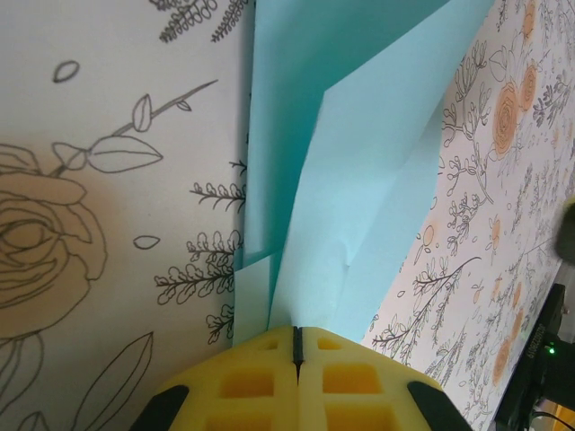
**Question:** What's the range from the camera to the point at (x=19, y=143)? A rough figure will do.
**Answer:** 0.05 m

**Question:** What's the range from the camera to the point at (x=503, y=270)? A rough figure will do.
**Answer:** 0.24 m

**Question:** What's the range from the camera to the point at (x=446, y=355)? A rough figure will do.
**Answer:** 0.19 m

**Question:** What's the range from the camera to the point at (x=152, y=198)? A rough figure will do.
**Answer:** 0.06 m

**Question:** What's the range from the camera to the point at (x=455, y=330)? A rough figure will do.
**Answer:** 0.19 m

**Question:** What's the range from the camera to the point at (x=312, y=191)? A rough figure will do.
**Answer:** 0.09 m

